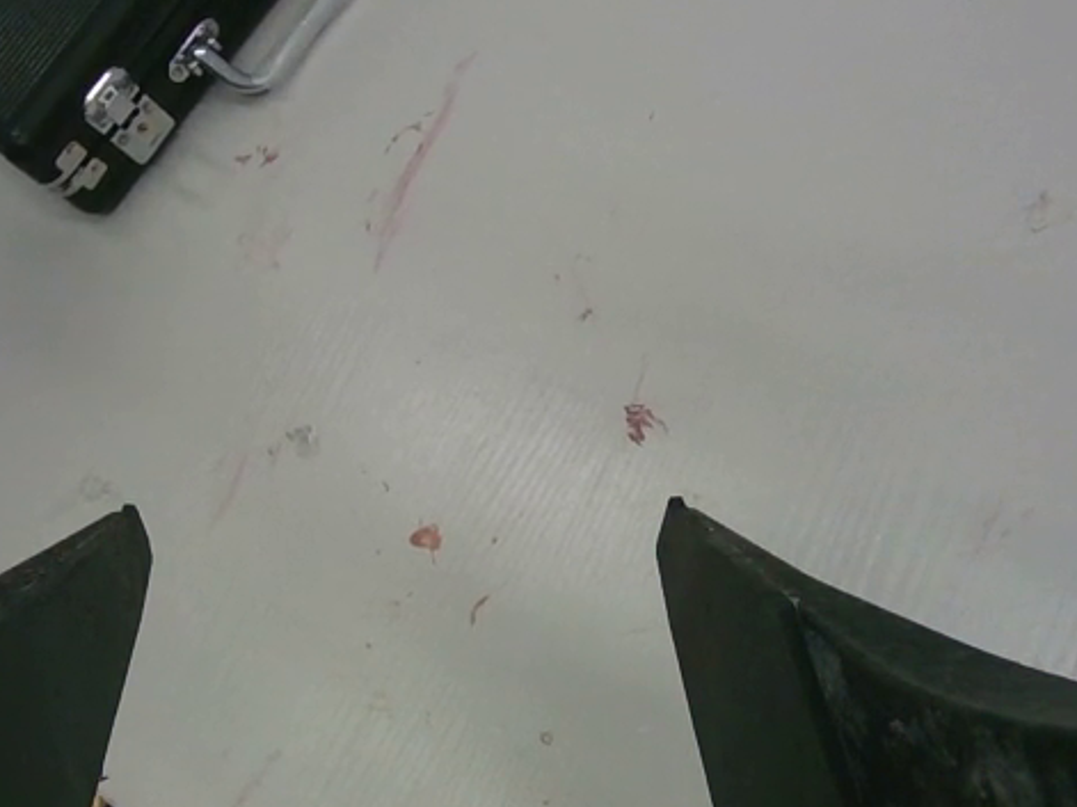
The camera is 12.7in above the table.
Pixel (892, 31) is 0.0in above the table.
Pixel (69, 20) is 2.5in above the table.
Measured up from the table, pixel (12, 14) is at 2.6in.
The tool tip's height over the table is 7.3in.
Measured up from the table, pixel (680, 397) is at 0.0in.
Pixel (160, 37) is 1.8in above the table.
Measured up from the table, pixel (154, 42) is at 1.8in.
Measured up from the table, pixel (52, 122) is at 2.4in.
